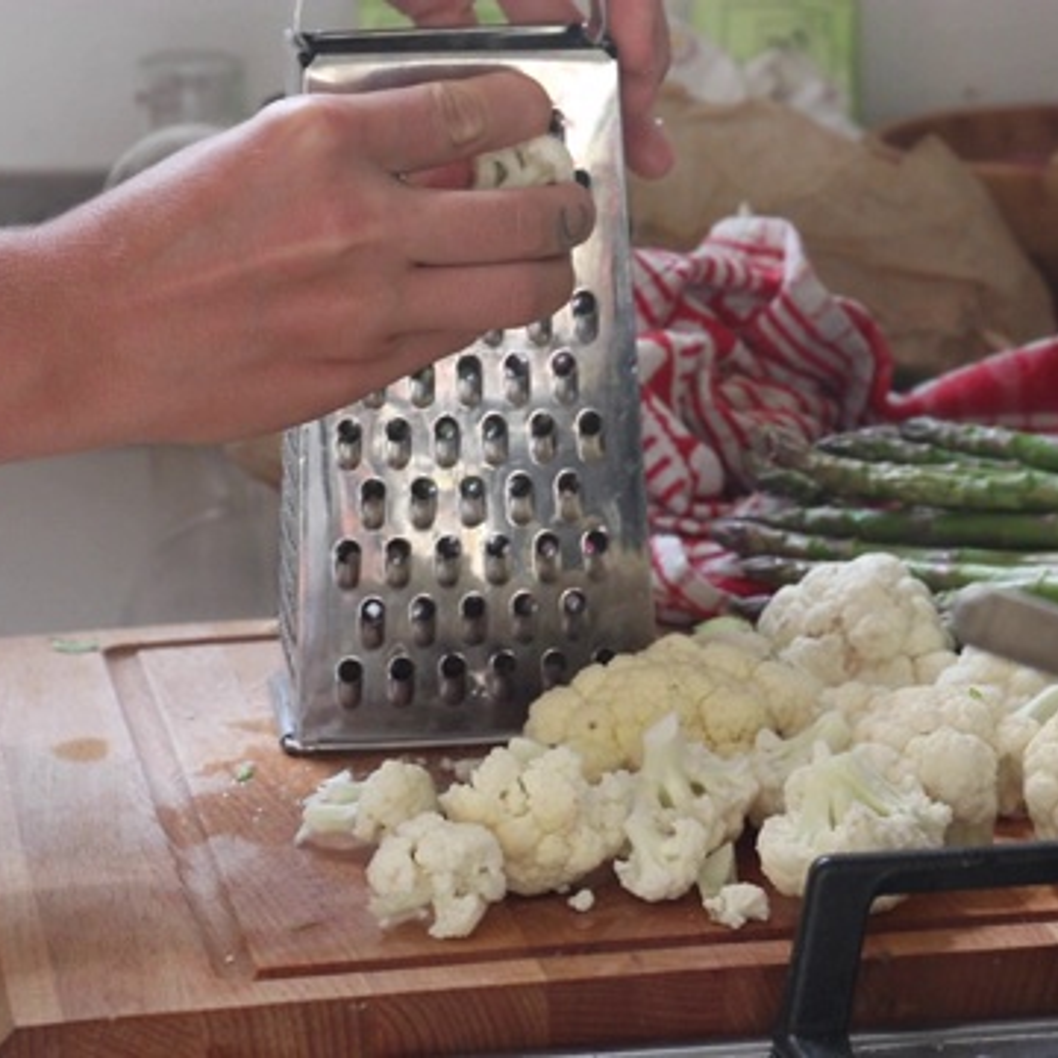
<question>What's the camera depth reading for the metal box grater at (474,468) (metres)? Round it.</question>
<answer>1.4 m</answer>
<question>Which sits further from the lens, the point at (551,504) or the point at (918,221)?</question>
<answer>the point at (918,221)</answer>
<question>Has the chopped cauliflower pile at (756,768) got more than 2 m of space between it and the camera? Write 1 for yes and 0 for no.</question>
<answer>0</answer>
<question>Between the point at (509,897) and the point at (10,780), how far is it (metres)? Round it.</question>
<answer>0.2 m</answer>
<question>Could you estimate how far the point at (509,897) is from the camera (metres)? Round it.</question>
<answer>1.3 m</answer>
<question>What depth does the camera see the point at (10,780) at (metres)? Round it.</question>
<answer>1.4 m</answer>
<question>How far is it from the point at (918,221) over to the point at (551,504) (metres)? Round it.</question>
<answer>0.6 m</answer>
